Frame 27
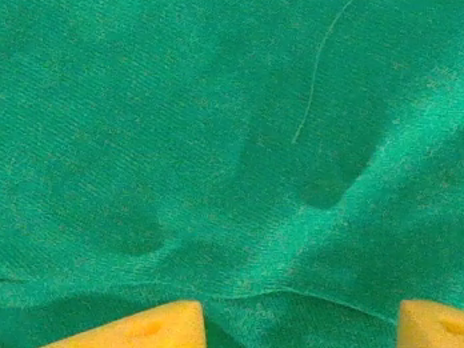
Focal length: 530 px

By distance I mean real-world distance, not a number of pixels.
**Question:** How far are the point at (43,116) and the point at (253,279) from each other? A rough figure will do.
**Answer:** I get 5 cm.

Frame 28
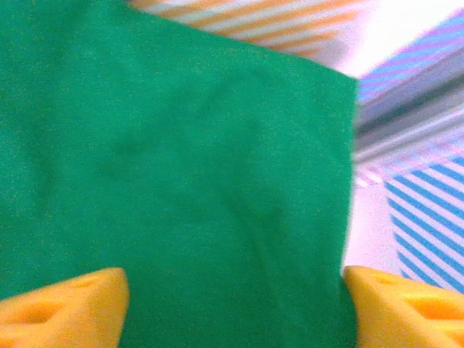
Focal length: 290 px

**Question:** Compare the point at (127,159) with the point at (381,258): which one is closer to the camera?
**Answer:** The point at (127,159), by the look of it.

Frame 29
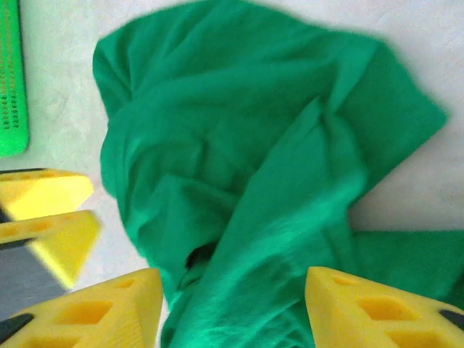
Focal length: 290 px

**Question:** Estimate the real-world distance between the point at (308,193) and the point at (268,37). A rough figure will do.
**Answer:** 11 cm or so.

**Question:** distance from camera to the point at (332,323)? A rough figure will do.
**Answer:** It's roughly 7 cm from the lens.

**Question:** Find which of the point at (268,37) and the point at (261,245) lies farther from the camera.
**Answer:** The point at (268,37) is further away.

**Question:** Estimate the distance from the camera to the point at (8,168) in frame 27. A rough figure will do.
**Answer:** About 11 cm.

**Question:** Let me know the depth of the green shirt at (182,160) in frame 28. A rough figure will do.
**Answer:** That's 10 cm.

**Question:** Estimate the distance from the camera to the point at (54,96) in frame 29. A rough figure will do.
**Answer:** Roughly 38 cm.

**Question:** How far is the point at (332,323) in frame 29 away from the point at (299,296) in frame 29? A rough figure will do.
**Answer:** Roughly 7 cm.

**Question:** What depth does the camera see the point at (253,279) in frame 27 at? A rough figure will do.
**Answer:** 11 cm or so.

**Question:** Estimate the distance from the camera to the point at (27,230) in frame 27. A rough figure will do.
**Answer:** Close to 11 cm.

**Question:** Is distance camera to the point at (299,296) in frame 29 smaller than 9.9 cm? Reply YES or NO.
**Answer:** NO

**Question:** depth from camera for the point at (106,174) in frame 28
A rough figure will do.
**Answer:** I'd say 10 cm.

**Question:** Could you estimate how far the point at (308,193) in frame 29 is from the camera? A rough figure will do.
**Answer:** 12 cm from the camera.

